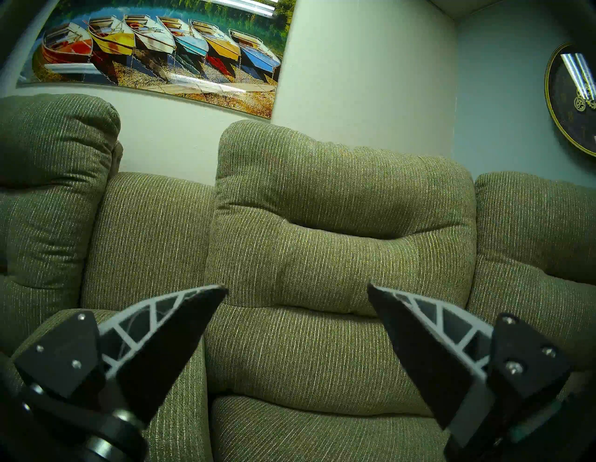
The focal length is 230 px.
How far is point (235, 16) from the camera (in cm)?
80.7
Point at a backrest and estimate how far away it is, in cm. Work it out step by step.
Pixel: (313, 219)
Endpoints: (311, 410), (356, 148)
Span in the image = sqrt((356 - 311)**2 + (410 - 148)**2) = 266 px
True span ~ 61.5 cm
Distance = focal length * true span / span in the image = 230 * 61.5 / 266 = 53.2 cm
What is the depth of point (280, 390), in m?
0.44
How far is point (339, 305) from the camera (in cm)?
50.2
